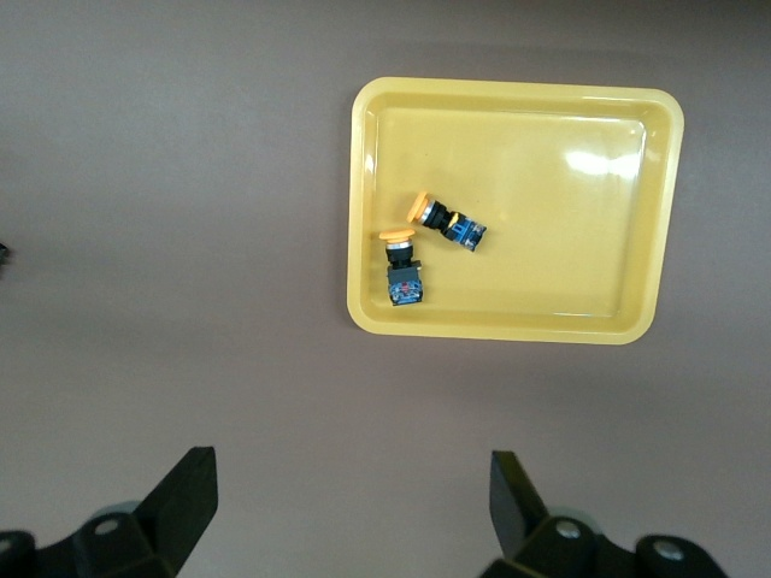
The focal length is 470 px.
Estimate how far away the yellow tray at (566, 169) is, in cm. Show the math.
Physical size ≈ 33.5 cm
Opposite edges: (350, 203), (669, 218)
Size in pixels = √((669 - 350)² + (218 - 203)²) = 319 px
Depth = focal length · physical size / size in pixels = 470 · 33.5 / 319 = 49.4 cm
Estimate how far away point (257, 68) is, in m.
0.488
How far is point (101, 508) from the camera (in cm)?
59.3
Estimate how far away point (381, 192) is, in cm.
50.9
